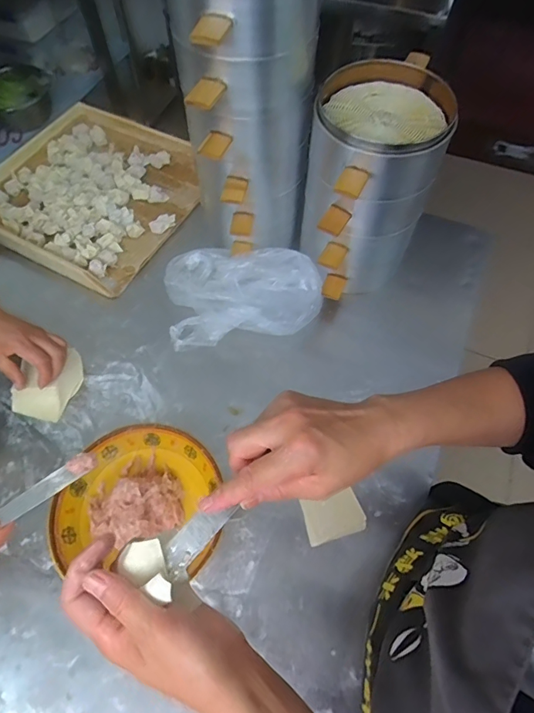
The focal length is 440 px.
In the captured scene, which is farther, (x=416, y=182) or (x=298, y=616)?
(x=416, y=182)

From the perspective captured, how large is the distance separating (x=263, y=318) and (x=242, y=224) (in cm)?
14.9

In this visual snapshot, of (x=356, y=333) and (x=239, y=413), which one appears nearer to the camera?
(x=239, y=413)

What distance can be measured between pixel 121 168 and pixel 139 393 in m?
0.467

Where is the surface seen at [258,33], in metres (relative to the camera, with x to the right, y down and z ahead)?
(-0.010, -0.365, 0.493)

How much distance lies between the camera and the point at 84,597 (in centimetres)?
27.2

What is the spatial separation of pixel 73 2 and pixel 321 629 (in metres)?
2.010

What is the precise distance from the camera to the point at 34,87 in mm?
1441

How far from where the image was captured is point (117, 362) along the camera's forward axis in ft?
2.232

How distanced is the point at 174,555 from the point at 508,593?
0.203 m

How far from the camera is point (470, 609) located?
10.22 inches

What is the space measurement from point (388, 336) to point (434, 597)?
567 millimetres

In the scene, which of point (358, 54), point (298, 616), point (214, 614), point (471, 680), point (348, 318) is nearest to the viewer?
point (471, 680)

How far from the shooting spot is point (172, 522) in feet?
1.822

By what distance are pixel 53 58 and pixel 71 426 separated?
162.8 cm

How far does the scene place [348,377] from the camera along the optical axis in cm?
87.1

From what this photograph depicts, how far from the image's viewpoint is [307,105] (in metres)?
0.591

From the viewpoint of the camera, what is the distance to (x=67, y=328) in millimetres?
726

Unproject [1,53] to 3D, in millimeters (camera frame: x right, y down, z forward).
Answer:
(-937, -1067, 1535)

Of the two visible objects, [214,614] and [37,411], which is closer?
[214,614]

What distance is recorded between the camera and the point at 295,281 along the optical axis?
0.672 meters

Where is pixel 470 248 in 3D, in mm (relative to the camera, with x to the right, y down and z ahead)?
(371, -196, 793)

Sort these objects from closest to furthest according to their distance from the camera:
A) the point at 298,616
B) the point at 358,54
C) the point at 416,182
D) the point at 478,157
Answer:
the point at 298,616 → the point at 416,182 → the point at 358,54 → the point at 478,157
